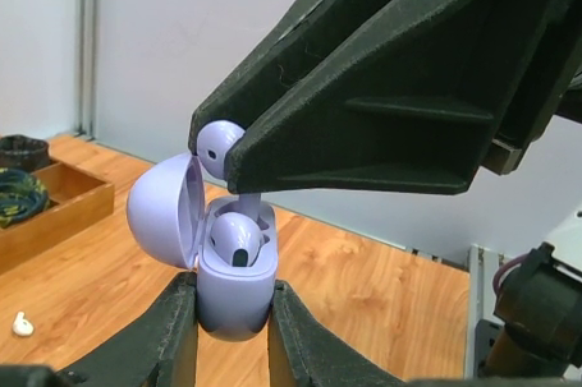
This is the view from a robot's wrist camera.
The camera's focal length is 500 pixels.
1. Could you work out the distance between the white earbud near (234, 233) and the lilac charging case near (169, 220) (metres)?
0.016
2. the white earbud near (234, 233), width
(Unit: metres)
0.013
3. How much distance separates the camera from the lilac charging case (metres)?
0.117
